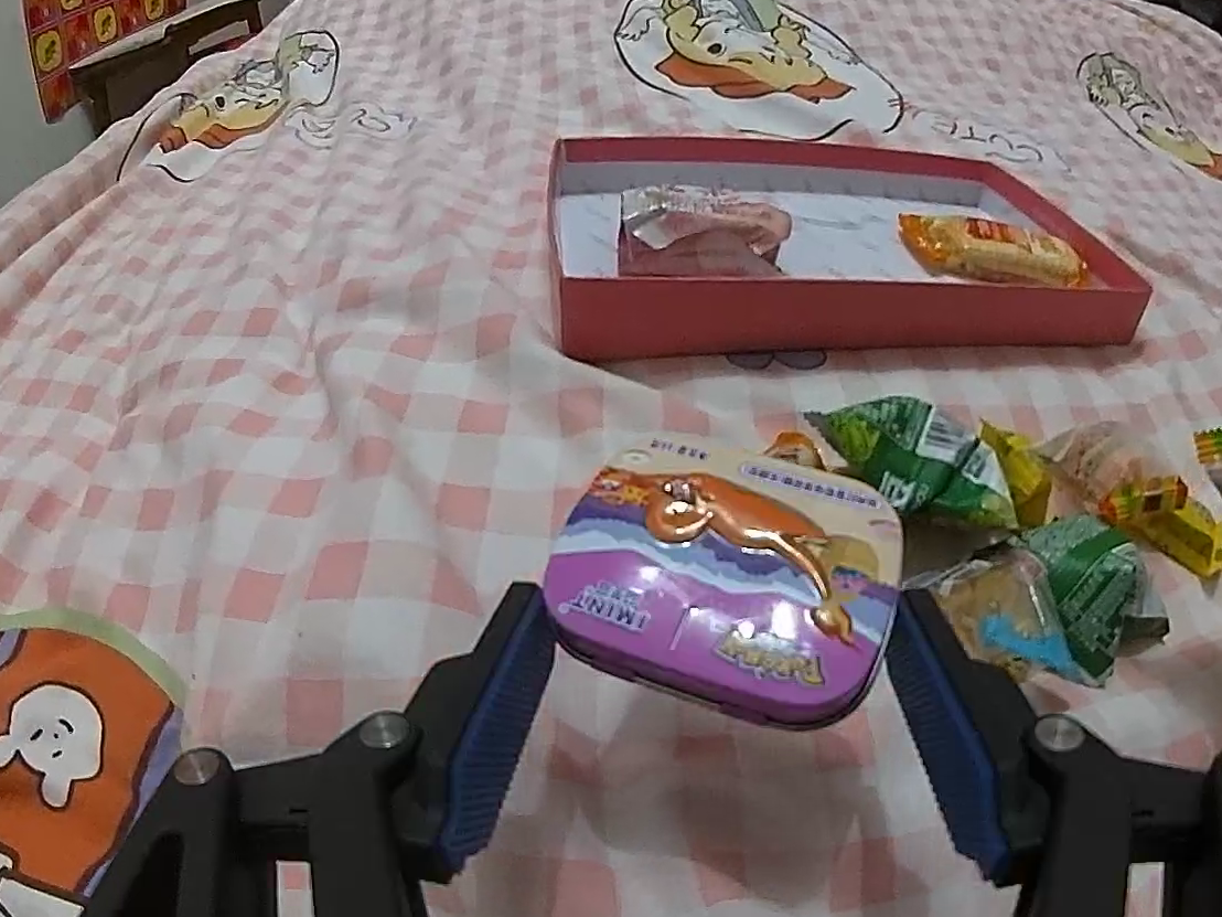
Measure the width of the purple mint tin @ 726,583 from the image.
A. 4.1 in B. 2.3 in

B.

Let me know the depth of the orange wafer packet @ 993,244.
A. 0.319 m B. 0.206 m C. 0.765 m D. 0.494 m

A.

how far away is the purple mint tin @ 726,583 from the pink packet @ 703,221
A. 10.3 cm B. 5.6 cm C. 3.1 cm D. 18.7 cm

D.

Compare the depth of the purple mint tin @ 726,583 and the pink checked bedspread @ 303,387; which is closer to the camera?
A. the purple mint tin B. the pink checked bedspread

A.

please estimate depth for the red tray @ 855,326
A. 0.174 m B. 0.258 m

B.

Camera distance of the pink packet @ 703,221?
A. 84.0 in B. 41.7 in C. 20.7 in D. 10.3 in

D.

